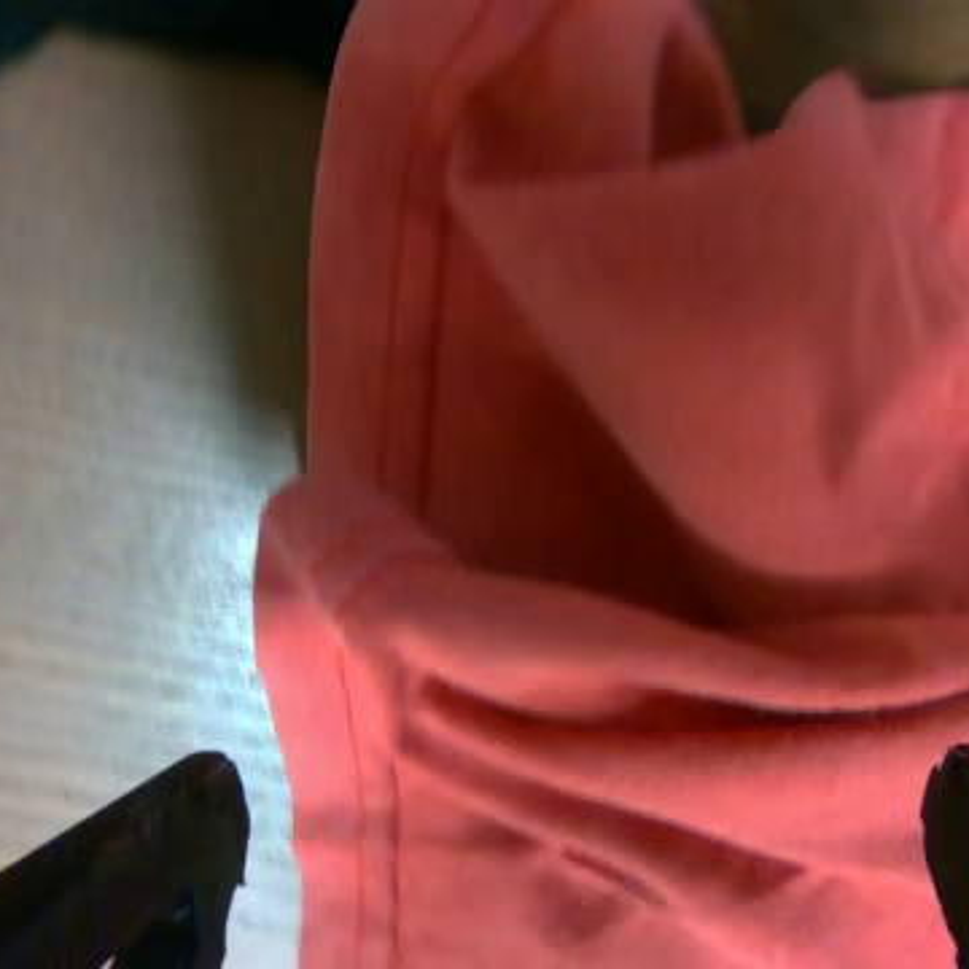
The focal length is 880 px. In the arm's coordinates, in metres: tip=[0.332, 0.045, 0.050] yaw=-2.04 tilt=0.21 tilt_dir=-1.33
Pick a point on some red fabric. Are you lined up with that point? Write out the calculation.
Red fabric: pixel (878, 440)
Where the gripper would land: (532, 589)
Gap right in the picture ≈ 0.059 m
Gap up in the picture ≈ 0.023 m
Picture right, in the arm's axes = (cos(yaw), sin(yaw)) = (cos(-2.04), sin(-2.04)) = (-0.452, -0.892)
Picture up, in the arm's axes = (-sin(yaw), cos(yaw)) = (0.892, -0.452)
Move = gap right × picture right + gap up × picture up = 0.059 × (-0.452, -0.892) + 0.023 × (0.892, -0.452) = (-0.006, -0.063) m
New position = tip + move = (0.332, 0.045) + (-0.006, -0.063) = (0.326, -0.018) m
Length of the move = √((-0.006)² + (-0.063)²) = 0.063 m
Lined up (within 0.02 m)? 0.063 ≥ 0.02, so no
